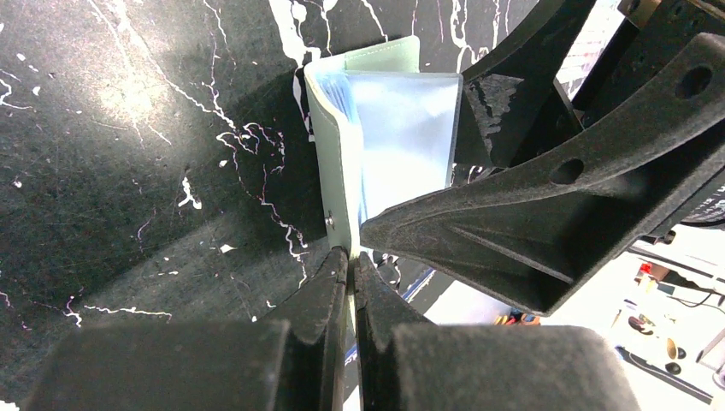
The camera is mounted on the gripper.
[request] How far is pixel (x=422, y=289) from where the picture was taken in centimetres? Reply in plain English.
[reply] I'd say 36.7 centimetres.
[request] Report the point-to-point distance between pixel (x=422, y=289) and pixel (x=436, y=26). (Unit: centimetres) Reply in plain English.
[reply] The distance is about 23.8 centimetres.
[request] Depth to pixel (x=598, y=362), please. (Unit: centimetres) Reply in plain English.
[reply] Depth: 3.1 centimetres.
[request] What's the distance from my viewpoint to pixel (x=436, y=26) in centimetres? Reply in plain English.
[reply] Its depth is about 23.2 centimetres.
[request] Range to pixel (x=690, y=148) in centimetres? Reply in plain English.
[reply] It's roughly 9.3 centimetres from the lens.
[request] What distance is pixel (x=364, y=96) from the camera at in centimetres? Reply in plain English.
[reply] Maybe 15.7 centimetres.
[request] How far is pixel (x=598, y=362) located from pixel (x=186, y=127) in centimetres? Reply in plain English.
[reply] They're about 14.9 centimetres apart.
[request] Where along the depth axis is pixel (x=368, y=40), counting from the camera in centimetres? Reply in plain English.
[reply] Depth: 19.6 centimetres.
